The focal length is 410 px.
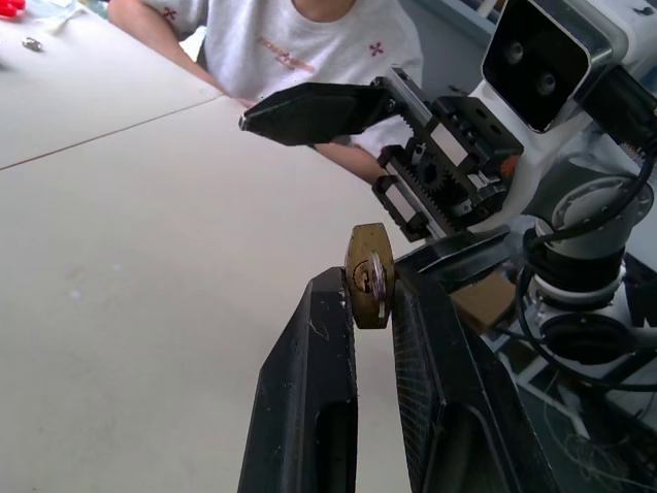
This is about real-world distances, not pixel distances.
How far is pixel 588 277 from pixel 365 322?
228 mm

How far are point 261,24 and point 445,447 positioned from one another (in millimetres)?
761

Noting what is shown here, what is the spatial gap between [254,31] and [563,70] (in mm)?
673

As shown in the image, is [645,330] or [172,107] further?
[172,107]

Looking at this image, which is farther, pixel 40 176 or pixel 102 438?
pixel 40 176

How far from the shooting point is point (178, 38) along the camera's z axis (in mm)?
732

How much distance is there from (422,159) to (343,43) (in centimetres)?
59.5

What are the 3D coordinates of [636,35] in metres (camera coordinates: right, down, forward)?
(0.097, -0.066, 0.126)

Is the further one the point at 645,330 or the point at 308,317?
the point at 645,330

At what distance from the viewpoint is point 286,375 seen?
0.219 ft

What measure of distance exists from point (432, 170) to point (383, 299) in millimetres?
100

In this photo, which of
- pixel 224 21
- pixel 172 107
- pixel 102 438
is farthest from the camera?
pixel 224 21

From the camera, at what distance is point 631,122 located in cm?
12.9

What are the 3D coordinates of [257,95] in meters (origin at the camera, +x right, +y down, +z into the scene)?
(-0.131, -0.279, 0.748)

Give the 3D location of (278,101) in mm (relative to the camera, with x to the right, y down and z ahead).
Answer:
(-19, -55, 155)

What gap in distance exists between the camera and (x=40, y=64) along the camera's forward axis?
40.5 centimetres

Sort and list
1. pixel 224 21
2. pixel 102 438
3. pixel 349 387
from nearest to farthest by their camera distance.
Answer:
pixel 349 387
pixel 102 438
pixel 224 21

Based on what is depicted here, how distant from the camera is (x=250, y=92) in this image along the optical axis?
29.28 inches

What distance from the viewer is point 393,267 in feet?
0.310

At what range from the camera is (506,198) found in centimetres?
16.4

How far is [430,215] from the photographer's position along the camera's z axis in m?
0.178

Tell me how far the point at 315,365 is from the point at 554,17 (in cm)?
13.3

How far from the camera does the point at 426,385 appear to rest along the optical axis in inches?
2.50
